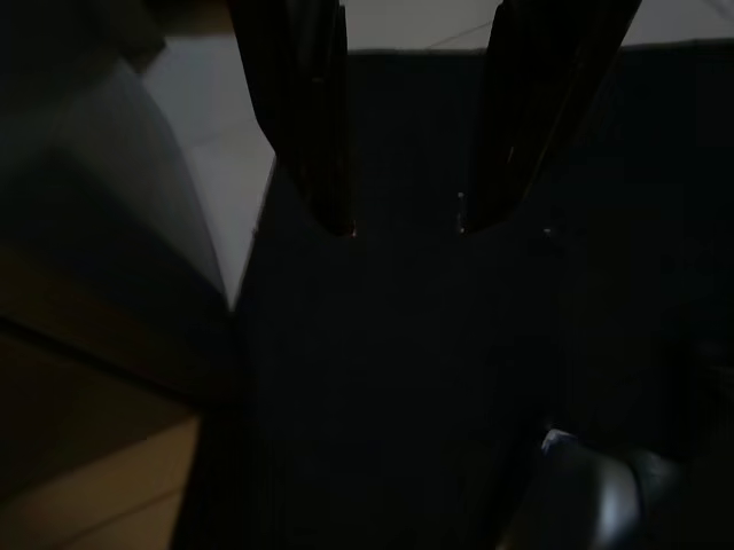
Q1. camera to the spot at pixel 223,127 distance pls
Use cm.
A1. Depth: 83.7 centimeters.

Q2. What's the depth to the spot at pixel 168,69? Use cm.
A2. Estimated at 89.0 centimeters.

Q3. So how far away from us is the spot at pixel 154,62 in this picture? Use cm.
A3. 89.7 centimeters from the camera.

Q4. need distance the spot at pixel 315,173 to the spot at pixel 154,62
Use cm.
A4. Looks like 99.5 centimeters.

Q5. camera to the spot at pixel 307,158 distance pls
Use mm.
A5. That's 80 millimeters.

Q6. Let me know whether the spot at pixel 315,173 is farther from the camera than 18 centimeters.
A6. no

